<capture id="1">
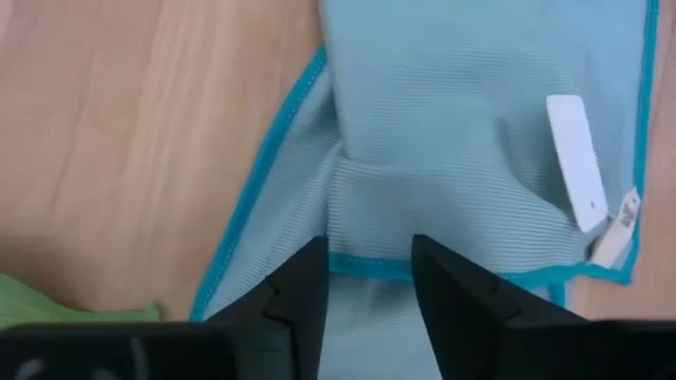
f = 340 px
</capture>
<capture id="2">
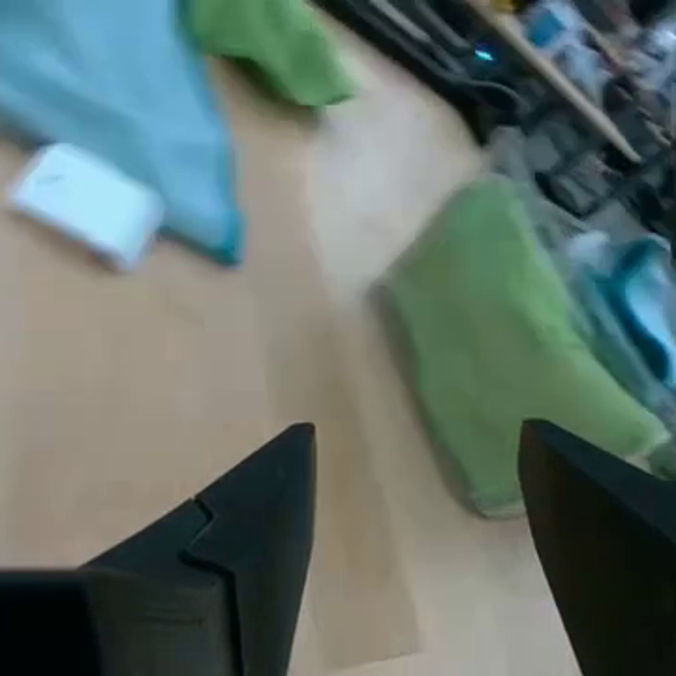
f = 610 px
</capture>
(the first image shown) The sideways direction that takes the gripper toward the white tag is right.
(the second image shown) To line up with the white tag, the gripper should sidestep left.
